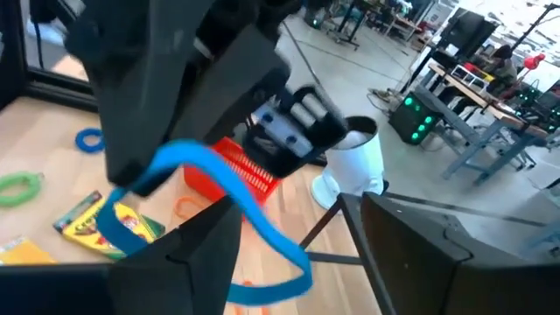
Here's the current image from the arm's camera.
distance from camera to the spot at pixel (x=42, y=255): 323 millimeters.
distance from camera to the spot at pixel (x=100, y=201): 397 millimeters.
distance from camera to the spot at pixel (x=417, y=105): 3402 millimeters.
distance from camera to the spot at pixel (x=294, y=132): 162 millimeters.
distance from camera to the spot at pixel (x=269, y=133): 166 millimeters.
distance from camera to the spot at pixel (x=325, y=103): 153 millimeters.
